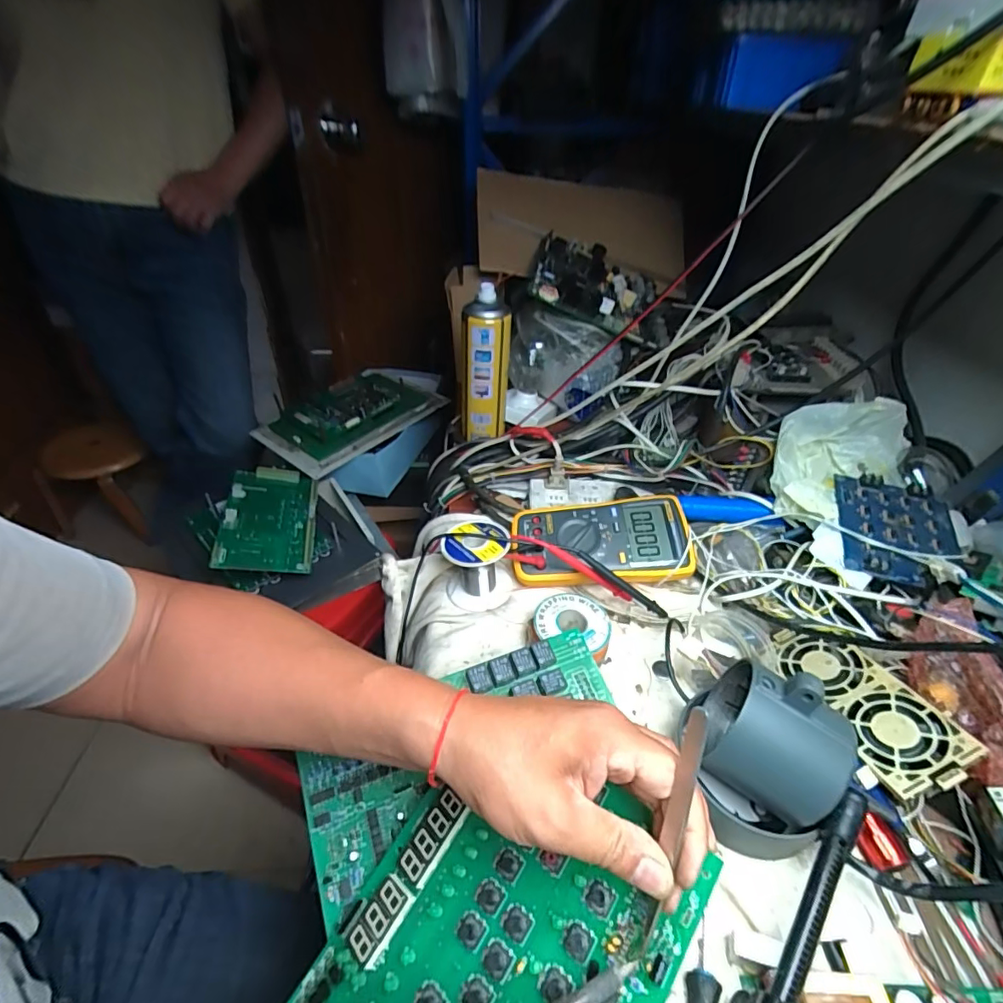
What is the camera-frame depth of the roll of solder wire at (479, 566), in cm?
50.3
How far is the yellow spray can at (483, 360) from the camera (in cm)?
69.8
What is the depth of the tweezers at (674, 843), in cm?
24.5
